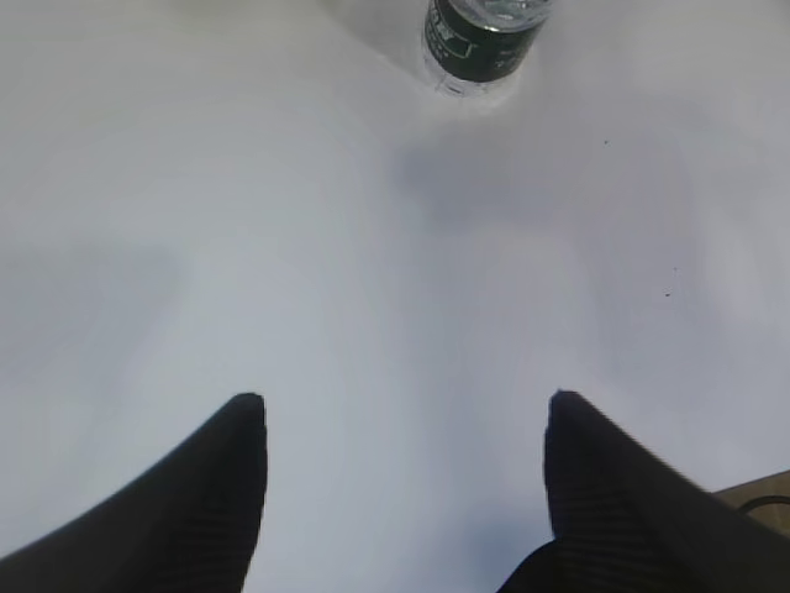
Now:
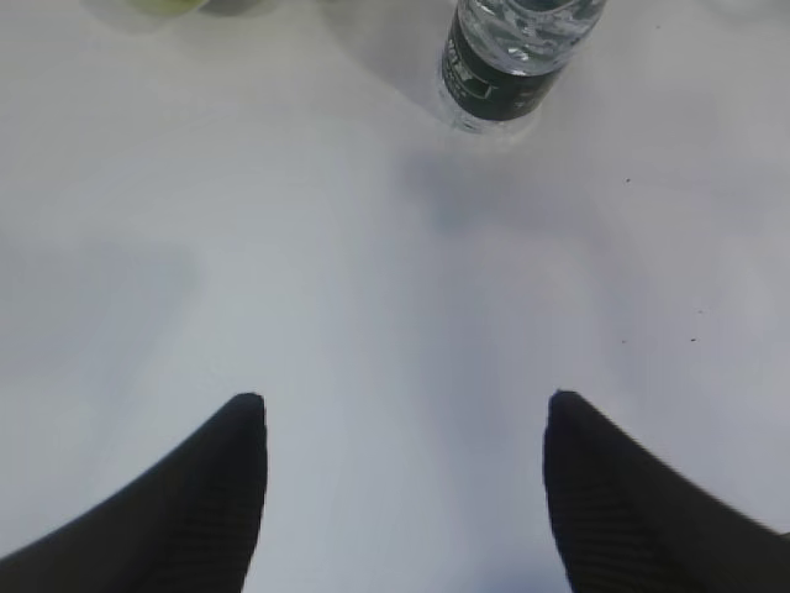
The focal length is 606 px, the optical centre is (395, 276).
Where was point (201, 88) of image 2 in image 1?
[189, 53]
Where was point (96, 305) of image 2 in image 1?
[90, 265]
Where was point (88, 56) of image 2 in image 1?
[77, 22]
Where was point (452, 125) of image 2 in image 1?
[435, 88]
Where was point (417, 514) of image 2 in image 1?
[405, 463]
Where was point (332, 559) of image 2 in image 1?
[324, 506]
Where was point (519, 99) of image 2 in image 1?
[499, 58]
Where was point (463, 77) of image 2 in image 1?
[445, 36]
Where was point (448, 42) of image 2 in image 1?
[431, 4]
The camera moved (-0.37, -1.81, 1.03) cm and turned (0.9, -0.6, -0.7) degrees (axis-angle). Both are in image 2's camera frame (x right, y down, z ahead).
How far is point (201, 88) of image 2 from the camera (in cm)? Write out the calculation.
Same point in image 1: (189, 53)
Lens distortion: small
Without the rotation = (189, 53) rotated by (-0.9, 0.6, 0.7) degrees = (200, 62)
Disparity in y = 62 - 88 = -26 px
Pixels from centre = 62 - 276 = -214 px
Depth = (focal length * move down - pixels from centre * move ahead) / disparity = (606 * (-1.81) - (-214) * 1.03) / (-26) = (-1096.86 - (-220.42)) / (-26) = -876.44 / (-26) = 33.7 cm
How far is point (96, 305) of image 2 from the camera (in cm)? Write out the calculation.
Same point in image 1: (90, 265)
Lens distortion: small
Without the rotation = (90, 265) rotated by (-0.9, 0.6, 0.7) degrees = (98, 271)
Disparity in y = 271 - 305 = -34 px
Pixels from centre = 271 - 276 = -5 px
Depth = (focal length * move down - pixels from centre * move ahead) / disparity = (606 * (-1.81) - (-5) * 1.03) / (-34) = (-1096.86 - (-5.15)) / (-34) = -1091.71 / (-34) = 32.1 cm
